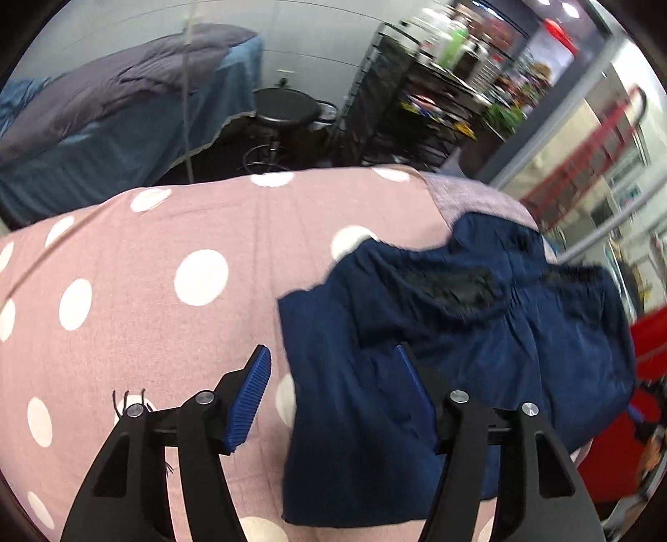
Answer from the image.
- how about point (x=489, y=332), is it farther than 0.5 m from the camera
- no
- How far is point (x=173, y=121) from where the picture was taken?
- 0.545 m
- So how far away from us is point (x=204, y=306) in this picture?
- 0.265 m
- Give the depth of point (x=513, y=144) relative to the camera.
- 1.357 m
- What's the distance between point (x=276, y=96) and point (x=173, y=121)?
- 0.488 m
